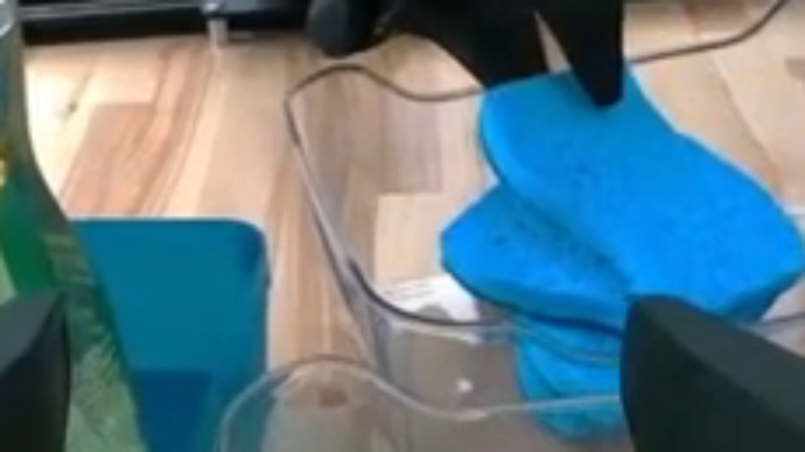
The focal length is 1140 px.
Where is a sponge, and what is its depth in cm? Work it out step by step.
Location: (663, 211)
Edge pixels: (496, 88), (747, 318)
Apparent size = √((747 − 496)² + (318 − 88)²) = 340 px
Real size ≈ 11.6 cm
Distance from the camera = focal length × real size / apparent size = 1140 × 11.6 / 340 = 38.9 cm
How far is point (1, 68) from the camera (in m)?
0.30
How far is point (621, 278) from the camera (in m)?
0.38
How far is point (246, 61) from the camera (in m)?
0.70
